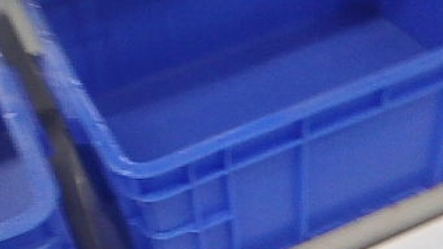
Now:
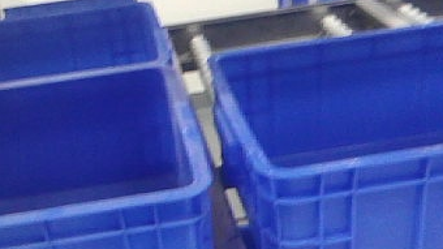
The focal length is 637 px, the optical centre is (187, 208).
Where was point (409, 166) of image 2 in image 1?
[284, 130]
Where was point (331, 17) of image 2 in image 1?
out of view
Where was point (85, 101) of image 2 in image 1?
out of view
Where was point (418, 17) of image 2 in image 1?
out of view
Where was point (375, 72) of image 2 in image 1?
out of view
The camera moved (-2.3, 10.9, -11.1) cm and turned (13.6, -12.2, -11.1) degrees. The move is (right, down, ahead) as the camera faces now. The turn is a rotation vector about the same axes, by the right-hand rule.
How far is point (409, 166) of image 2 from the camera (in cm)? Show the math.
Match in image 1: (284, 130)
Lens distortion: small
Without the rotation = (284, 130) rotated by (-13.6, 12.2, 11.1) degrees = (429, 317)
Parallax in y = 317 - 166 = 151 px
Pixels from centre = 317 - 208 = 109 px
Depth = (focal length × move down - pixels from centre × move ahead) / parallax = (637 × 10.9 - 109 × (-11.1)) / 151 = (6943.3 - (-1209.9)) / 151 = 8153.2 / 151 = 54.0 cm
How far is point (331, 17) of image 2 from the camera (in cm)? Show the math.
Match in image 1: out of view, so can't triangulate
Depth by eye ≈ 143.1 cm
